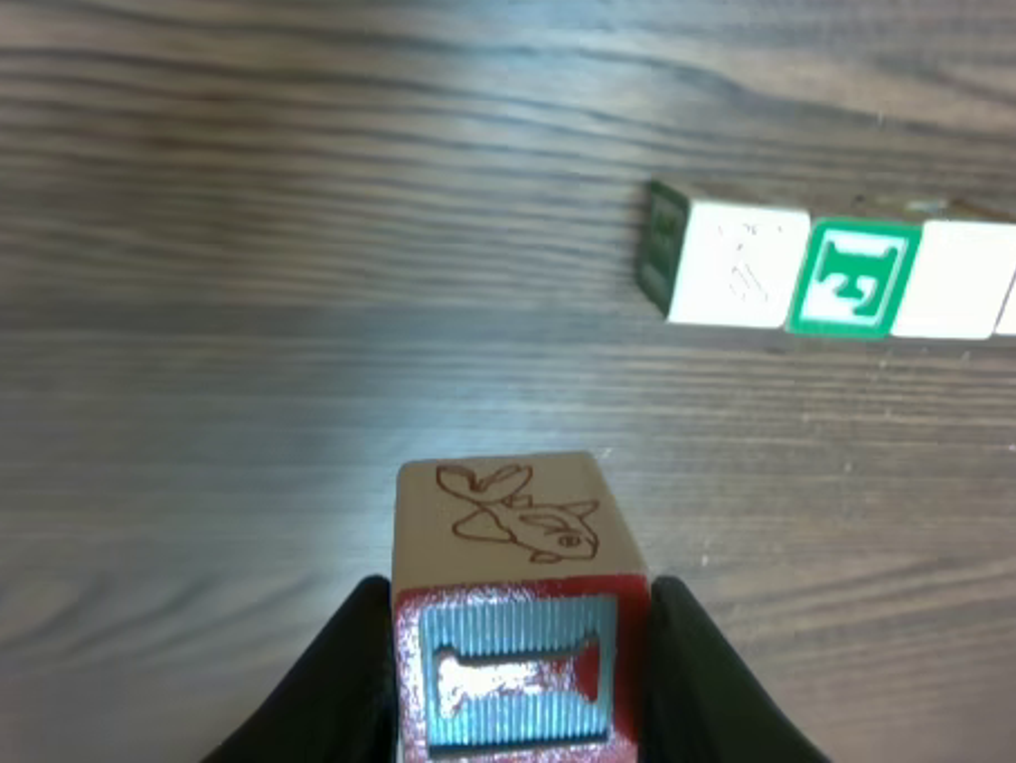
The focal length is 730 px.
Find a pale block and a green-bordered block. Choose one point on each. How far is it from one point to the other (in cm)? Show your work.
Pale block: at (967, 256), depth ≈ 18.0 cm
Green-bordered block: at (858, 262), depth ≈ 17.6 cm
Offset across the image ≈ 2.9 cm
Depth offset = 18.0 - 17.6 = 0.4 cm
Straight-line distance = sqrt(offset across the image^2 + depth offset^2) = sqrt(2.9^2 + 0.4^2) = 2.9 cm
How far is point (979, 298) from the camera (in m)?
0.18
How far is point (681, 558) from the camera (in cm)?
24.7
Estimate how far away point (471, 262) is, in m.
0.20
